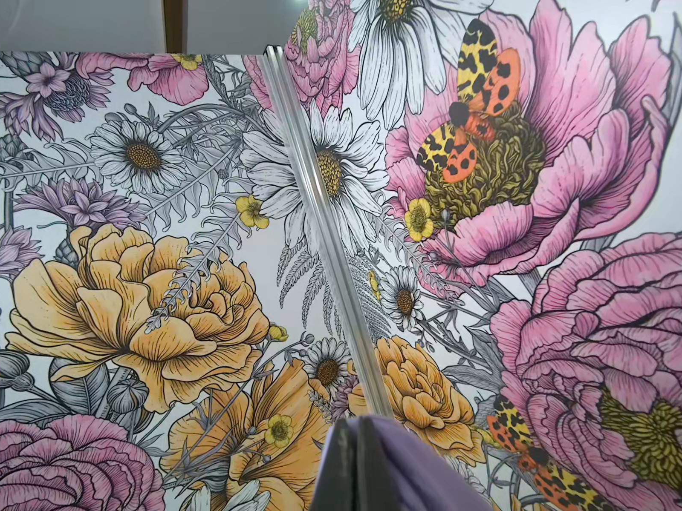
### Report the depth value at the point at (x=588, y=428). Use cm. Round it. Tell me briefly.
30 cm from the camera.

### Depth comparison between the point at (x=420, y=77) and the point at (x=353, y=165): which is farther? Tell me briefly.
The point at (x=353, y=165) is the more distant one.

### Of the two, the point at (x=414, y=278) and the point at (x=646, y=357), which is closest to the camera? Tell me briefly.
Should be the point at (x=646, y=357).

